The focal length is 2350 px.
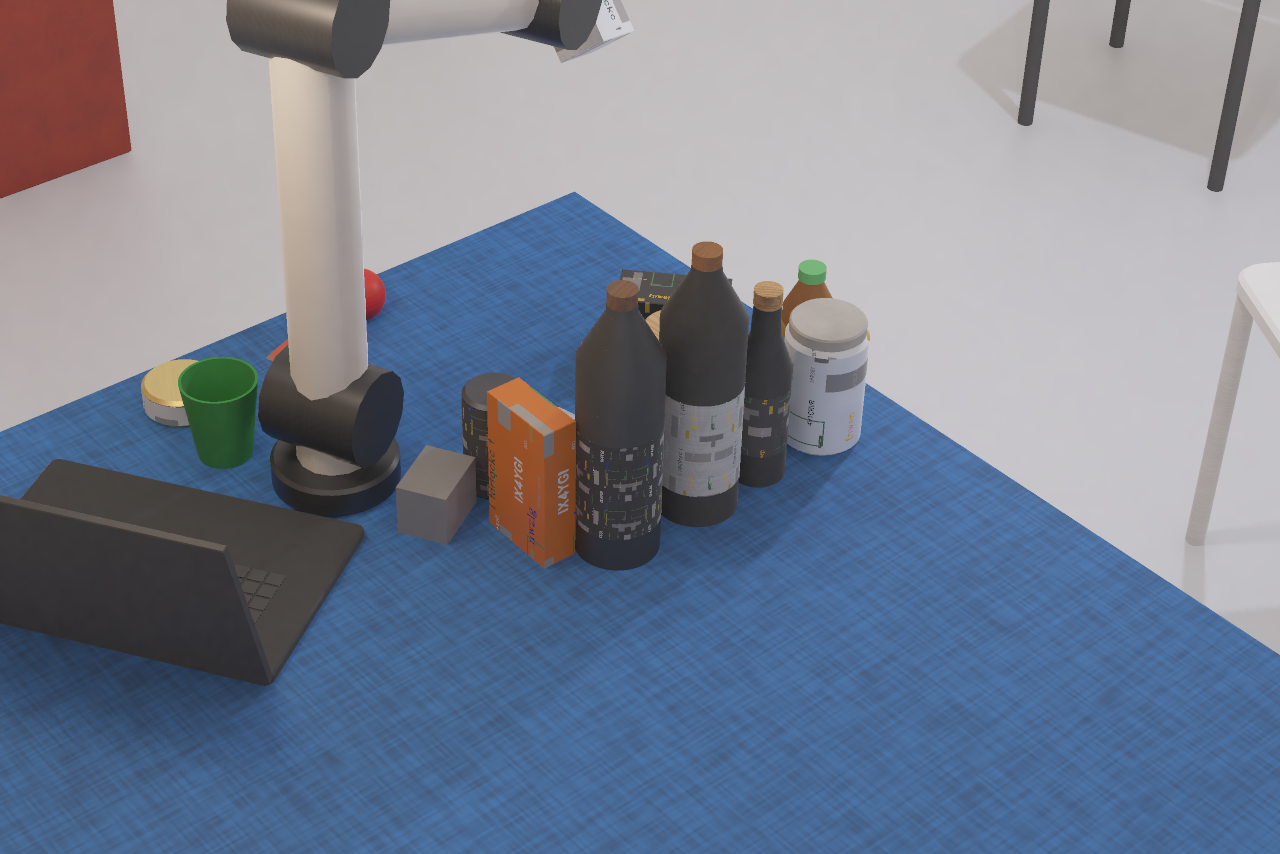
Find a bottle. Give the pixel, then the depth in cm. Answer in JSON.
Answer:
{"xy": [766, 391], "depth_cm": 240.0}

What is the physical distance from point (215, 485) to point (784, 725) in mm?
671

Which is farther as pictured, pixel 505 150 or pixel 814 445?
pixel 505 150

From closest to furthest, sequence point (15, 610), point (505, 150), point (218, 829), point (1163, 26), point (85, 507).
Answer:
point (218, 829), point (15, 610), point (85, 507), point (505, 150), point (1163, 26)

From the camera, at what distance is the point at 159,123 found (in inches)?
168.50

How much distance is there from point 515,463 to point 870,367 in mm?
1487

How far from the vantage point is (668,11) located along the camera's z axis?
4.674 metres

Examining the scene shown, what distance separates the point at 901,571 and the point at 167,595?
733mm

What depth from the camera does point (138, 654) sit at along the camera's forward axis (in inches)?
88.38

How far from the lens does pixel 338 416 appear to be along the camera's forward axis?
7.724ft

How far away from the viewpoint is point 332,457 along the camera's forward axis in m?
2.406

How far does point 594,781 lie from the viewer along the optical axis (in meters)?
2.132

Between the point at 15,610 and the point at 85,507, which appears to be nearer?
the point at 15,610

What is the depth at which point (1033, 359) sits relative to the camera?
3.753m

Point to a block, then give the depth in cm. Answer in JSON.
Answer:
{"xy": [436, 494], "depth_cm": 236.1}

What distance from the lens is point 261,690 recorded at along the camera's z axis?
221.6cm

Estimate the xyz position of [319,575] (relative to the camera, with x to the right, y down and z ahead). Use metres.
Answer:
(-0.317, 0.147, 2.330)

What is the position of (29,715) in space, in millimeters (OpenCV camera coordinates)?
(-566, 268, 2182)

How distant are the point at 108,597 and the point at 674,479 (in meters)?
0.580
